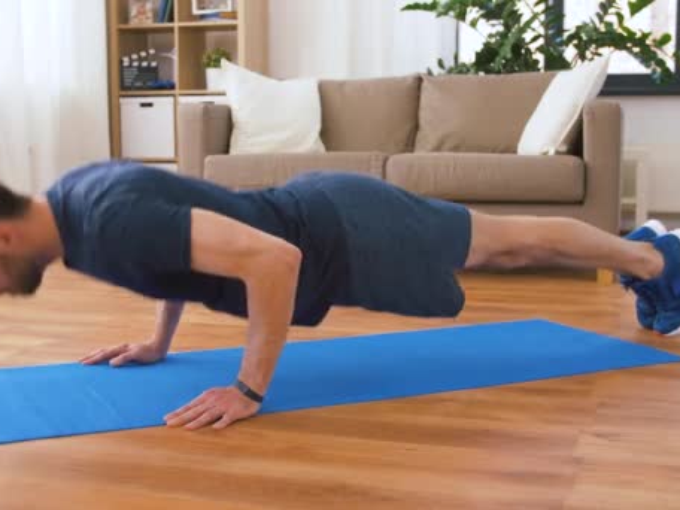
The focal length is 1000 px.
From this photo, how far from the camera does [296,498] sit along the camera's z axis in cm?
138

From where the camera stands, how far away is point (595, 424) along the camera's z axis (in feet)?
5.72

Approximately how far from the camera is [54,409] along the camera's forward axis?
5.90 ft

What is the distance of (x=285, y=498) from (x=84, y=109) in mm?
3868

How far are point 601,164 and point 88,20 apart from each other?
278 cm

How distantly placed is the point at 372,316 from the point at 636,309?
725 millimetres

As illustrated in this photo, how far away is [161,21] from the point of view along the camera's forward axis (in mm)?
5283

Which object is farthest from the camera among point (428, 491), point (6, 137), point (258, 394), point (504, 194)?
point (6, 137)

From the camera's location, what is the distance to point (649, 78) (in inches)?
201

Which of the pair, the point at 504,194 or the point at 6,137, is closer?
the point at 504,194

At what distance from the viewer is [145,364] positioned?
2.11 meters

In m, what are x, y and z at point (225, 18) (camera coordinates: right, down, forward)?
(-0.60, -1.25, 5.26)

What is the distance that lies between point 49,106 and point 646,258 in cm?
313

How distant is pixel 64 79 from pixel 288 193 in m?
3.24

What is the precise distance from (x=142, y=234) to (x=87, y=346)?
3.23 ft

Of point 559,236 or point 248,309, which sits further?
point 559,236

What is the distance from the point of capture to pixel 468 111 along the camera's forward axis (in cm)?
417

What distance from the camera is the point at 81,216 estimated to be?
1.54 meters

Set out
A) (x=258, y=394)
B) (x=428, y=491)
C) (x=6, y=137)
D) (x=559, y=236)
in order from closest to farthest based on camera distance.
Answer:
(x=428, y=491) < (x=258, y=394) < (x=559, y=236) < (x=6, y=137)

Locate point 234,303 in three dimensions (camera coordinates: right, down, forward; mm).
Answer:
(-186, 86, 1768)

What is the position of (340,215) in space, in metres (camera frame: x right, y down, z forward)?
(0.00, -0.07, 1.82)

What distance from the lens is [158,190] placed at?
1577 millimetres

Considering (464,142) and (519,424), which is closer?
(519,424)
